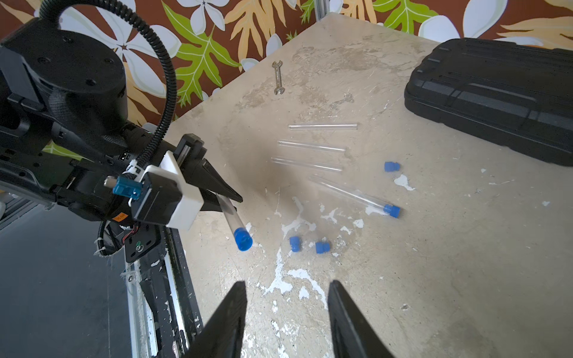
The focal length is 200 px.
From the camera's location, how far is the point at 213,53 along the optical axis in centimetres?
62.3

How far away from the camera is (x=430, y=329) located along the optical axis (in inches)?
9.18

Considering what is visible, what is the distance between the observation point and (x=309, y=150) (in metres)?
0.42

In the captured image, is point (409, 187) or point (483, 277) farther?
point (409, 187)

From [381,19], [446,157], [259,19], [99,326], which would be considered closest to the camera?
[446,157]

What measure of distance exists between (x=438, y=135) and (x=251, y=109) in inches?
16.52

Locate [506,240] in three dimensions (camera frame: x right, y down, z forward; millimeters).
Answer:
(280, 73, 253)

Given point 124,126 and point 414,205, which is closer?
point 124,126

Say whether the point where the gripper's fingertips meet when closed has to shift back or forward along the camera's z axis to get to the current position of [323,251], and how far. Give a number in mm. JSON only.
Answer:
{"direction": "forward", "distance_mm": 206}

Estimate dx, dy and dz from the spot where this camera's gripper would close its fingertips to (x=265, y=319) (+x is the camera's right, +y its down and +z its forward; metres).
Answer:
(-0.029, 0.138, 0.192)

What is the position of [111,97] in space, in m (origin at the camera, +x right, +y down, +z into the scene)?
(-0.156, -0.068, 0.179)

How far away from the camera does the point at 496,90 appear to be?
0.938ft

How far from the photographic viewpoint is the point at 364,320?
6.9 cm

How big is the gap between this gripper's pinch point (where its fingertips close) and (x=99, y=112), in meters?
0.22

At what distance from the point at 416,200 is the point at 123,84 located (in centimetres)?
38.9

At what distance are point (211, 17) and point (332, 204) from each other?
59.1 centimetres

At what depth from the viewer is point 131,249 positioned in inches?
16.03

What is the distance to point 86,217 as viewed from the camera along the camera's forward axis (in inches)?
14.20

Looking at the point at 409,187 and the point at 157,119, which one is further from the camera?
the point at 157,119

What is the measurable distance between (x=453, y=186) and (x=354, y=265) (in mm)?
188

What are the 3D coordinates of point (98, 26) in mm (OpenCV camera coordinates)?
(-434, -330, 465)

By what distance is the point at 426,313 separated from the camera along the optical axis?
0.24 meters

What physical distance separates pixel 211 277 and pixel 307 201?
0.671 ft

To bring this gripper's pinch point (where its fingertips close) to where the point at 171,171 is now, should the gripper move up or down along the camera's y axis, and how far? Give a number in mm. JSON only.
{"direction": "up", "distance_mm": 57}

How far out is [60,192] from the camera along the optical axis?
0.32m

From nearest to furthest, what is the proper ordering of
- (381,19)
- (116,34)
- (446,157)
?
(446,157), (116,34), (381,19)

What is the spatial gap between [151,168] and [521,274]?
0.41 meters
